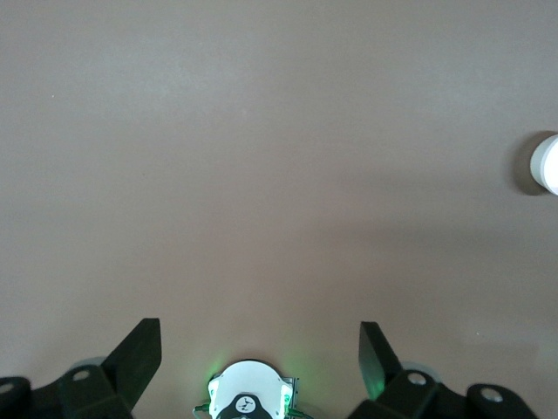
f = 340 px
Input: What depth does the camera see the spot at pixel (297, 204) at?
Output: I'd say 65.3 cm.
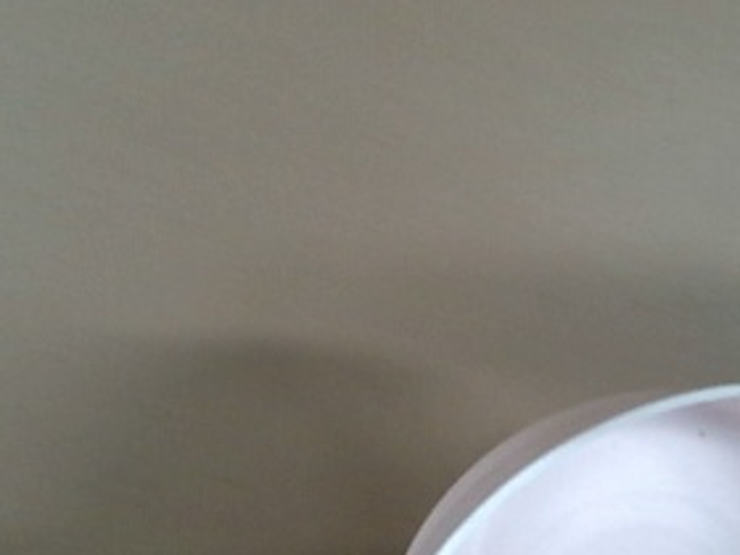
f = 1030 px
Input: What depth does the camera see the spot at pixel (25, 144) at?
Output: I'd say 25.7 cm.
